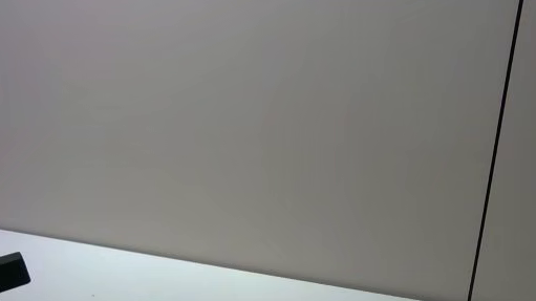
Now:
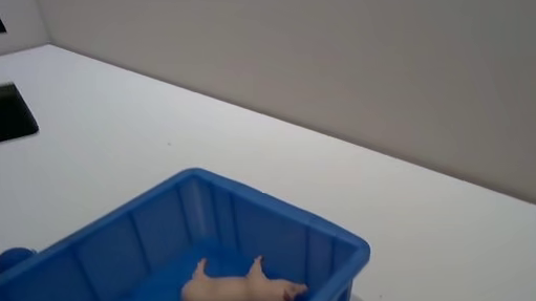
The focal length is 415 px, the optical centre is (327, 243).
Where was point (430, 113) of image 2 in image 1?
[314, 241]
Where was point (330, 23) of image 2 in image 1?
[227, 185]
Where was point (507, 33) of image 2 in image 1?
[354, 181]
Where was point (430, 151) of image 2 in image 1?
[320, 270]
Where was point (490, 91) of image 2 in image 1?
[353, 220]
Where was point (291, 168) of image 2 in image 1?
[207, 299]
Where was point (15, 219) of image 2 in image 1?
out of view
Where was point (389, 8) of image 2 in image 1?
[270, 172]
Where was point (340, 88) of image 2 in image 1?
[241, 231]
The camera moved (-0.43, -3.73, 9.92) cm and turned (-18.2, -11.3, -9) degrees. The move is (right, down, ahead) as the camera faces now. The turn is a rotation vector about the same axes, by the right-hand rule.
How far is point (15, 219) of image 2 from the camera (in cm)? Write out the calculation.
Same point in image 1: out of view, so can't triangulate
Estimated depth ≈ 40.0 cm
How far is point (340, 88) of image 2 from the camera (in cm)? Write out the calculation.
Same point in image 1: (241, 231)
Lens distortion: small
Without the rotation = (241, 231) rotated by (18.2, 11.3, 9) degrees = (335, 87)
Disparity in x = 335 - 340 = -5 px, too small to triangulate
Estimated depth ≈ 51.7 cm
